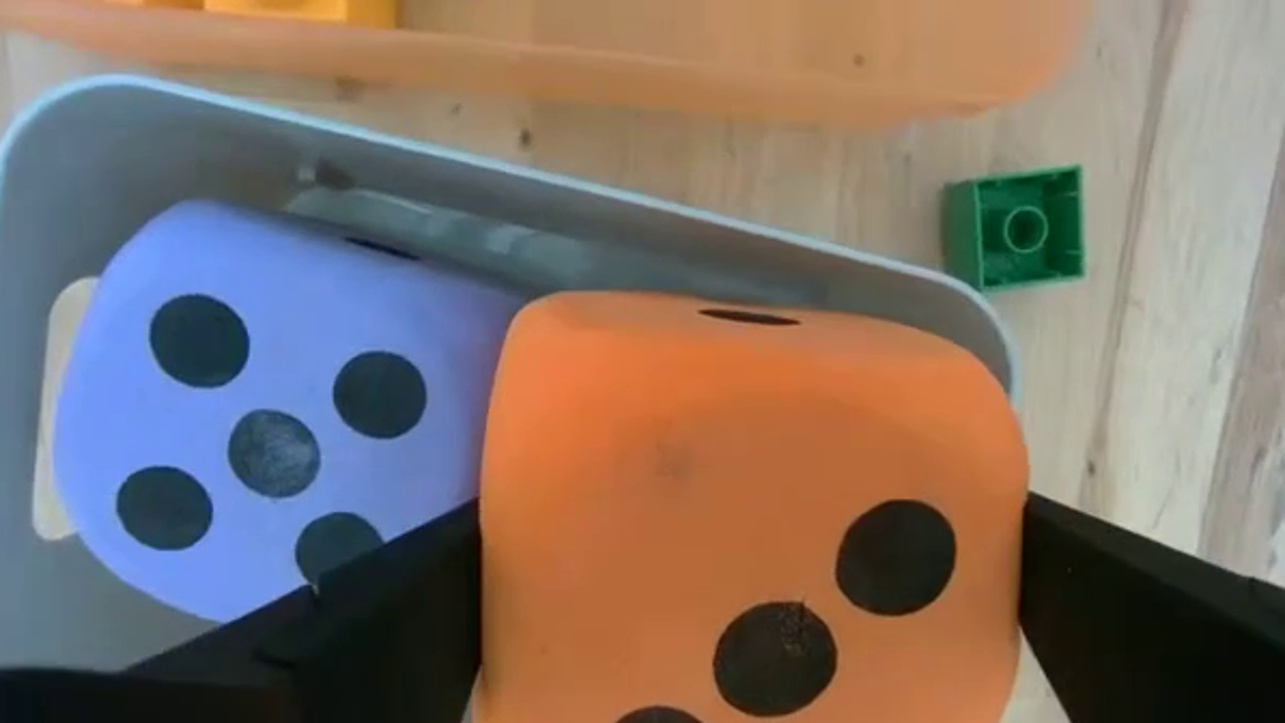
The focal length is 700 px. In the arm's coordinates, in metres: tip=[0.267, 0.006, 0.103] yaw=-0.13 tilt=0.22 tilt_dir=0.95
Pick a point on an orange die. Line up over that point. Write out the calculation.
Orange die: pixel (743, 541)
Where the gripper would land: (748, 515)
Gap right in the picture ≈ -0.004 m
Gap up in the picture ≈ 0.003 m
Picture right, in the arm's axes = (cos(yaw), sin(yaw)) = (cos(-0.13), sin(-0.13)) = (0.992, -0.130)
Picture up, in the arm's axes = (-sin(yaw), cos(yaw)) = (0.130, 0.992)
Move = gap right × picture right + gap up × picture up = -0.004 × (0.992, -0.130) + 0.003 × (0.130, 0.992) = (-0.004, 0.003) m
Target = tip + move = (0.267, 0.006) + (-0.004, 0.003) = (0.263, 0.009) m
Length of the move = √((-0.004)² + 0.003²) = 0.005 m
Lined up to begin with (within 0.02 m)? 0.005 < 0.02, so yes
